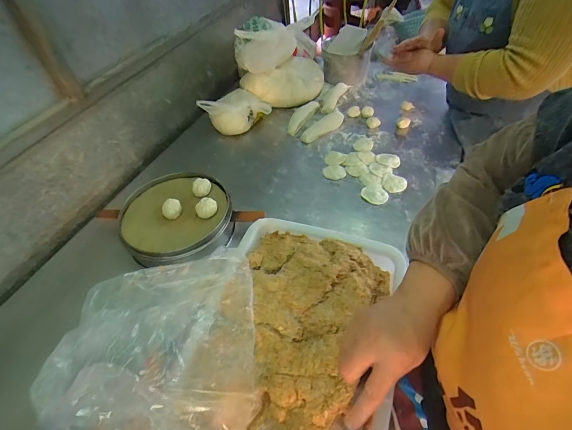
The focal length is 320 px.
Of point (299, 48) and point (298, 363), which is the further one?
point (299, 48)

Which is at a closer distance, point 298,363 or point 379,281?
point 298,363

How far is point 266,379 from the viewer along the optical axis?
1.406 ft

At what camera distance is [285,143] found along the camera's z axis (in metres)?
0.950

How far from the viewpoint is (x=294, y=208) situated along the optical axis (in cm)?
78.1

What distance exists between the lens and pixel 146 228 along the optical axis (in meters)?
0.680

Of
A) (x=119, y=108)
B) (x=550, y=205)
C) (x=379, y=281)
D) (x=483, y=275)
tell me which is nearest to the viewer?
(x=550, y=205)

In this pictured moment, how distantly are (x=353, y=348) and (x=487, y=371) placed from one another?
0.416 feet

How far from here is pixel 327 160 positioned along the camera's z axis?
87.4cm

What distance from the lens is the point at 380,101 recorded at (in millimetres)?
1088

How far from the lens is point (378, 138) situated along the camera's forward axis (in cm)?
94.0

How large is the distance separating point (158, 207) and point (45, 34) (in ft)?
1.387

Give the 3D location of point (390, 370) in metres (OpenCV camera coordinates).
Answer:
(0.100, 0.149, 0.310)

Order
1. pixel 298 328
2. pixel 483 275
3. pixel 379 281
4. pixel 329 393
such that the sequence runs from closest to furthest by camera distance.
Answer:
pixel 483 275
pixel 329 393
pixel 298 328
pixel 379 281

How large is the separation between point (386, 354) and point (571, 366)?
147 mm

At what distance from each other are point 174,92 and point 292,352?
0.891m

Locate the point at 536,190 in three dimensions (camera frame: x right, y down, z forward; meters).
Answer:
(0.202, -0.020, 0.262)

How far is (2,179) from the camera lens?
646 mm

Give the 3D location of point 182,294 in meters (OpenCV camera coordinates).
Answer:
(-0.149, 0.114, 0.468)

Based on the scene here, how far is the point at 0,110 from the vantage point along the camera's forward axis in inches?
24.99

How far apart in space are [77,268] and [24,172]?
22.5 centimetres

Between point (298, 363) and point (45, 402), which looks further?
point (298, 363)

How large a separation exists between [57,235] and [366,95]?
1.003 metres
